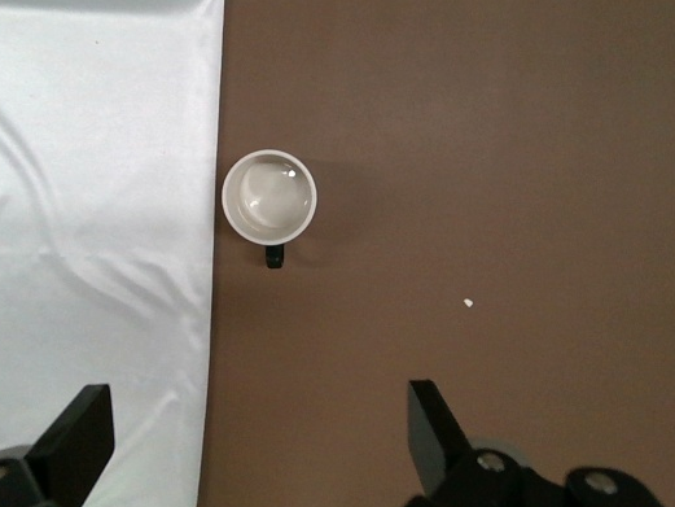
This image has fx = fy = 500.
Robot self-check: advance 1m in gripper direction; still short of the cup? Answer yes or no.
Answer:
no
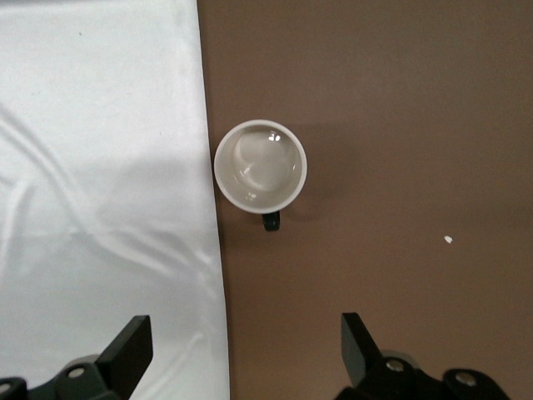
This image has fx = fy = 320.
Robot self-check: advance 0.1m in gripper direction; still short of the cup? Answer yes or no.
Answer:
yes
